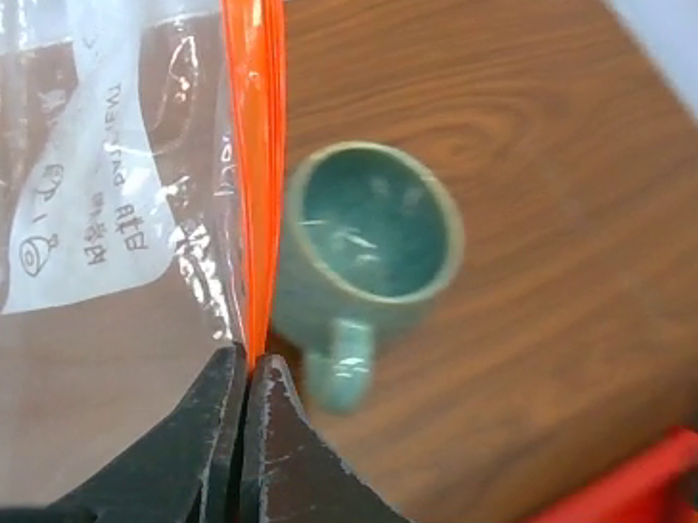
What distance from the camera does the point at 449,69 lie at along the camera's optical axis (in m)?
0.570

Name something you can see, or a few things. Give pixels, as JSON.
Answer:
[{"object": "zipper", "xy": [232, 12]}]

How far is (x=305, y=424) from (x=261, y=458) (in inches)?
0.58

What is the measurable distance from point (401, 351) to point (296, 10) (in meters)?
0.260

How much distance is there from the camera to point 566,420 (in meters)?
0.474

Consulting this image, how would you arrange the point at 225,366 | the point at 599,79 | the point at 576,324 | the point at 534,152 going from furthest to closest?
the point at 599,79 > the point at 534,152 > the point at 576,324 > the point at 225,366

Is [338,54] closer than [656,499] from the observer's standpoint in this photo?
No

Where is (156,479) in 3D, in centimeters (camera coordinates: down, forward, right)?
(2.5, 8.3, -2.2)

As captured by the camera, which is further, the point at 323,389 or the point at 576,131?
the point at 576,131

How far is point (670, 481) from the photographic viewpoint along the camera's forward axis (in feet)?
1.531

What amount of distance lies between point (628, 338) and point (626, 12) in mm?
375

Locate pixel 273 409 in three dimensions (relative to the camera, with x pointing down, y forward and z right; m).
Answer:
(0.022, 0.110, -0.011)

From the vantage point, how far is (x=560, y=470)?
45.6 centimetres

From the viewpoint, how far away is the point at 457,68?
57.5 cm

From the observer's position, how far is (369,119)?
1.695 feet

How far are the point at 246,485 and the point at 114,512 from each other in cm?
1.6

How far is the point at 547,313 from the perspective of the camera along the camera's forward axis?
0.505 metres

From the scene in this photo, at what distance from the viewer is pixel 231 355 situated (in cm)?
13.5
